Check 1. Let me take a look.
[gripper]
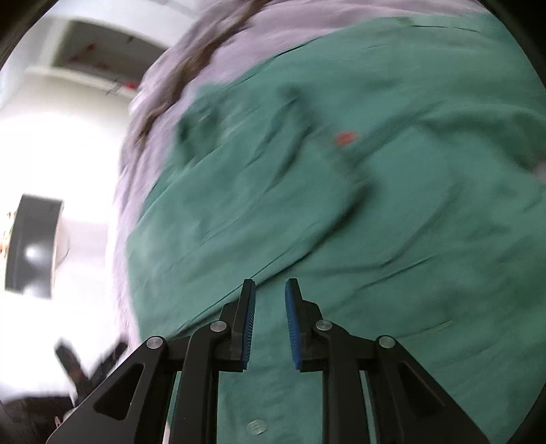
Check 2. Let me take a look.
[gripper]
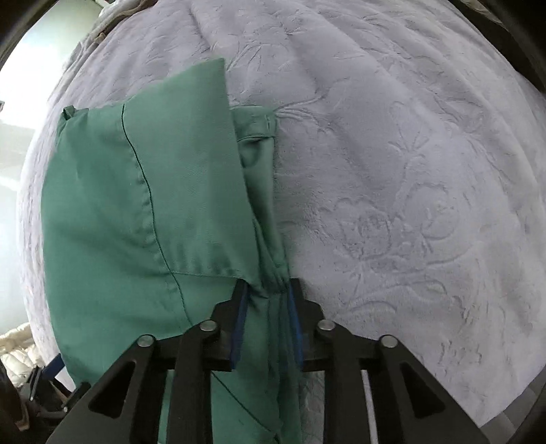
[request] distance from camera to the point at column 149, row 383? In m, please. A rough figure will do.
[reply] ~0.05 metres
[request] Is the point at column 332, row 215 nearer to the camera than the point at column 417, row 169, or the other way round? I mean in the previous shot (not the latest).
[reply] The point at column 417, row 169
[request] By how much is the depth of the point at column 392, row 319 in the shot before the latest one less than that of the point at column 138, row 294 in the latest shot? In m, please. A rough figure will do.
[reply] 0.02 metres
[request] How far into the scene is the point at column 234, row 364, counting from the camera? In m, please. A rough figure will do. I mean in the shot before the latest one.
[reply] ~0.06 metres
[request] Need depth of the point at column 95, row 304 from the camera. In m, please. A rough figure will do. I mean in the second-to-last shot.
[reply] ~1.00 metres
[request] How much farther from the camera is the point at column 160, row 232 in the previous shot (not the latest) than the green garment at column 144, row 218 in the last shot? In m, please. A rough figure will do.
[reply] 0.17 metres
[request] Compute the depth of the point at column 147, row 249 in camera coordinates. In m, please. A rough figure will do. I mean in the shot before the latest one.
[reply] ~0.30 metres
